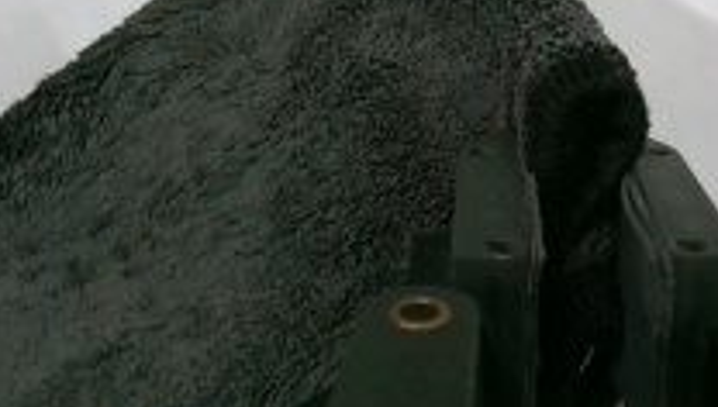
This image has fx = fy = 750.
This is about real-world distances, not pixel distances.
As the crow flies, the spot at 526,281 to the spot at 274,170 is 10.1 cm.
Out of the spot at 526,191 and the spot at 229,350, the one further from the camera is the spot at 229,350.
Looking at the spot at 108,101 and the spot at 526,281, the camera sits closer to the spot at 526,281.
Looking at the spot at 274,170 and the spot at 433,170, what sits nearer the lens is the spot at 433,170.
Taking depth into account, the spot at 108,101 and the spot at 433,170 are 10.8 cm apart.
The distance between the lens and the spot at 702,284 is 7.1 cm.
